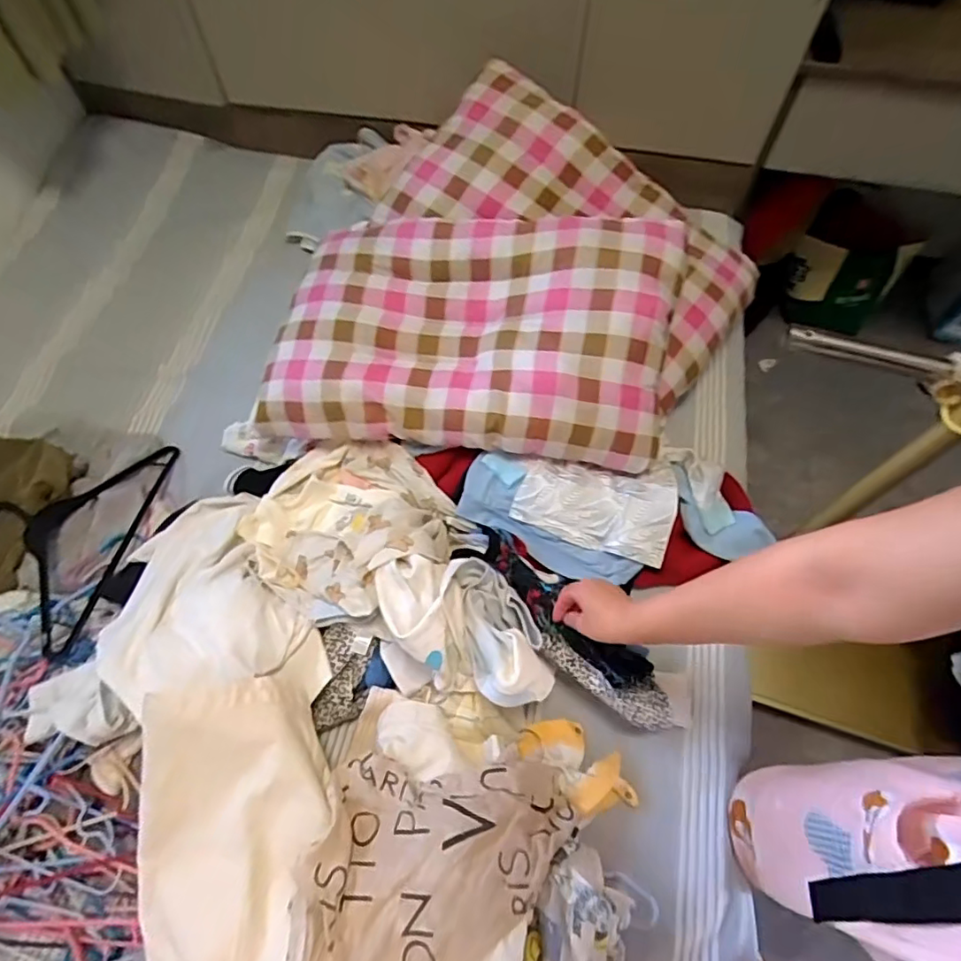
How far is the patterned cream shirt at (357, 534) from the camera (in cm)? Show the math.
Edge pixels: (267, 584), (413, 459)
Physical span ≈ 26.3 cm
Span in pixels = √((413 − 267)² + (584 − 459)²) = 192 px
Focal length ≈ 560 px
Distance from the camera = focal length × physical span / span in pixels = 560 × 26.3 / 192 = 76.7 cm
